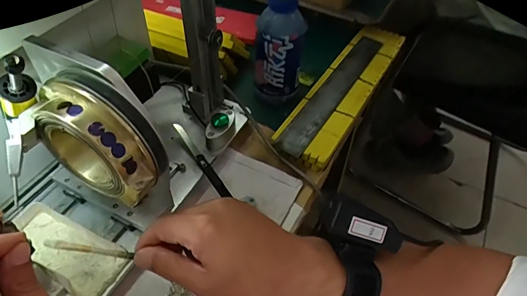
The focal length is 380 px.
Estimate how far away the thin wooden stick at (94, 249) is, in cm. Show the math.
Opposite edges: (44, 242), (134, 255)
True size ≈ 8.1 cm
Size in the image = √((134 − 44)² + (255 − 242)²) = 91 px
Depth = focal length × true size / size in the image = 380 × 8.1 / 91 = 33.8 cm
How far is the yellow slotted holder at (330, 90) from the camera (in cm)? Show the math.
Opposite edges: (377, 28), (295, 157)
True size ≈ 23.9 cm
Size in the image = √((377 − 295)² + (157 − 28)²) = 153 px
Depth = focal length × true size / size in the image = 380 × 23.9 / 153 = 59.4 cm
